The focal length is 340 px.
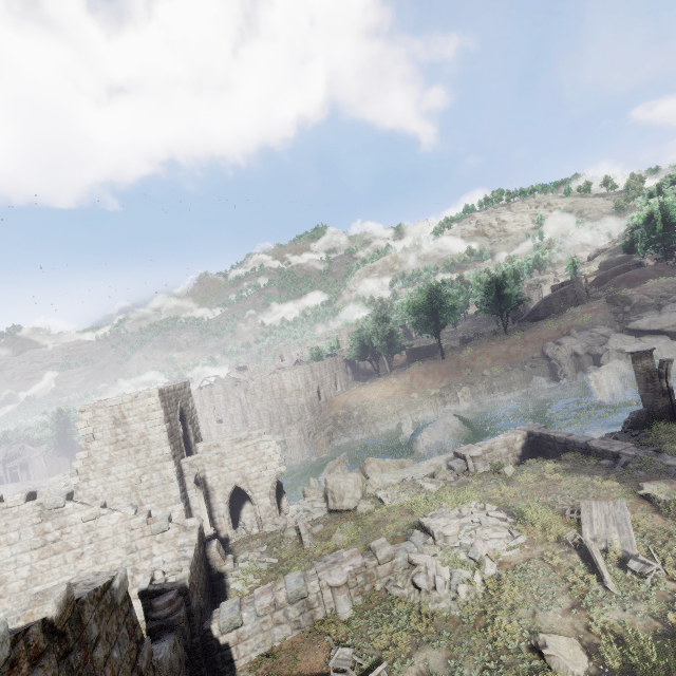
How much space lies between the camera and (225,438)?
23891mm

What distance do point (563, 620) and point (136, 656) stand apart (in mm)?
10824

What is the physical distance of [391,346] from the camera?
57375mm

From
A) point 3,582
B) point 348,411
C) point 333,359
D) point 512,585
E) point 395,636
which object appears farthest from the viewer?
point 333,359

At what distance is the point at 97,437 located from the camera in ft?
62.2

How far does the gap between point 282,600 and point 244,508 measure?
1355cm

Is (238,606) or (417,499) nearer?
(238,606)

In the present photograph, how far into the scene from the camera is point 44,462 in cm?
7112

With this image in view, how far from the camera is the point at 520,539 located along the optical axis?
12734mm

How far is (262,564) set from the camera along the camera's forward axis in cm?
1587

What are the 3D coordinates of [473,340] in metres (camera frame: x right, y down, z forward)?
(24.26, 0.47, 60.41)

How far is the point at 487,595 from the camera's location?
10.9 meters

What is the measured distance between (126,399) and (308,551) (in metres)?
13.0

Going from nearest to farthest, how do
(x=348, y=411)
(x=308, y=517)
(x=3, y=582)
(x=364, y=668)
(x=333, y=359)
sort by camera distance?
(x=364, y=668) → (x=3, y=582) → (x=308, y=517) → (x=348, y=411) → (x=333, y=359)

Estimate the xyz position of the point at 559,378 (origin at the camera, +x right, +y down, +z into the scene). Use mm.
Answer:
(26822, 4929, 40969)

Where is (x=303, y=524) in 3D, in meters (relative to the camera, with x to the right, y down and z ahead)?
(-1.73, 9.42, 17.08)

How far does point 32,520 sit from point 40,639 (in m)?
12.9

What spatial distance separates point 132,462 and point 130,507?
4753 mm

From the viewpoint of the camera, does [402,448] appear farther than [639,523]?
Yes

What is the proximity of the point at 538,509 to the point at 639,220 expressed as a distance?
321 feet

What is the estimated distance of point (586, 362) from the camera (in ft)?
135

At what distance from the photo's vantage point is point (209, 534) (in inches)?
754
